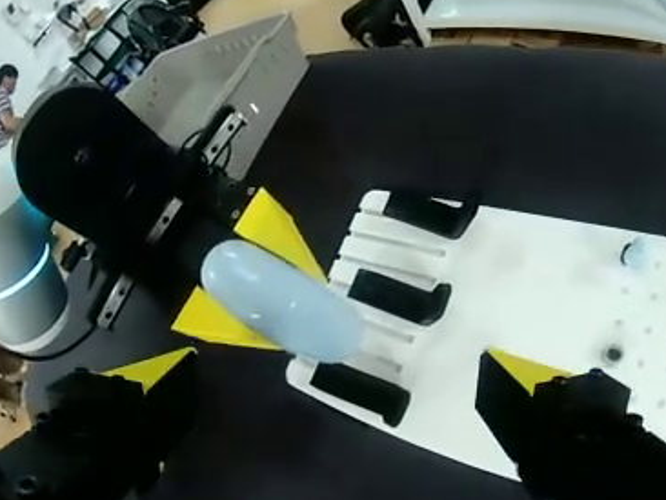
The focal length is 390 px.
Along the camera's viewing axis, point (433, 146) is 29.2 cm out.
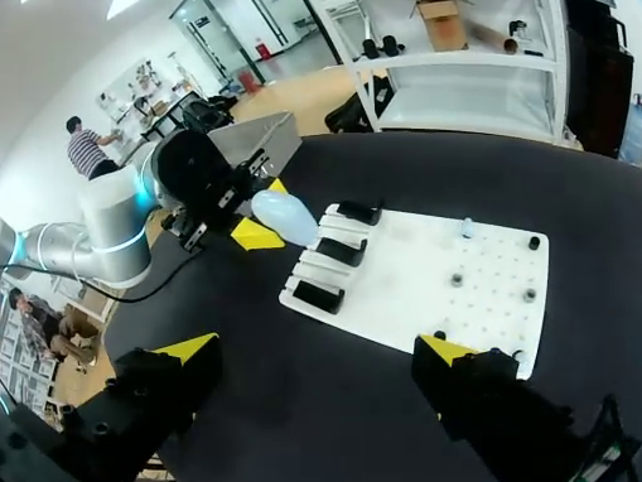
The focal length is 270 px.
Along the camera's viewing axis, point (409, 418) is 19.5 cm out.
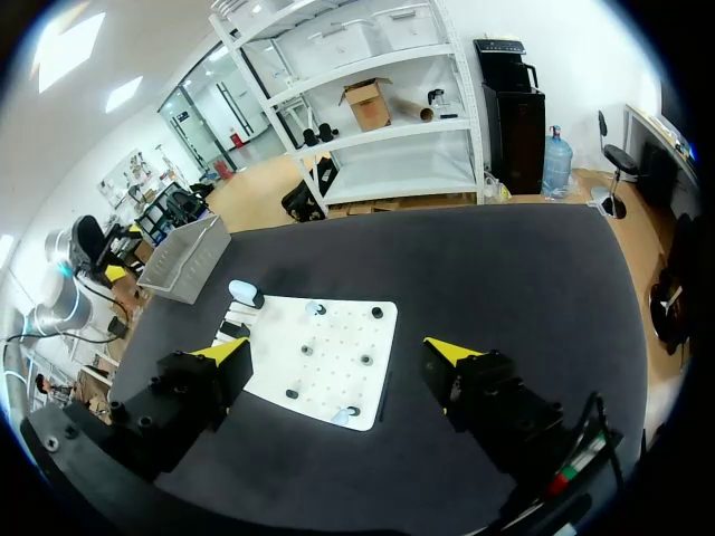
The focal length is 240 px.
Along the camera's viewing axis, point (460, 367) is 7.1 cm out.
